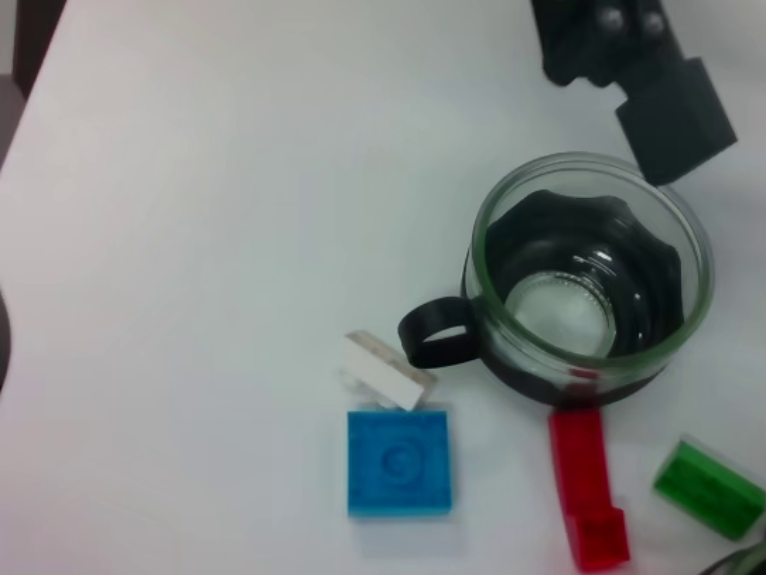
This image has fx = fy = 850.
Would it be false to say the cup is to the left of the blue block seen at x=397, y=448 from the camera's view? Yes.
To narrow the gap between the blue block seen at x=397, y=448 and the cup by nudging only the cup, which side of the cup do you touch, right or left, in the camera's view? Right.
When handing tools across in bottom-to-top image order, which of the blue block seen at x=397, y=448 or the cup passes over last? The cup.
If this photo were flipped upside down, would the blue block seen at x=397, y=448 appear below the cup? No.
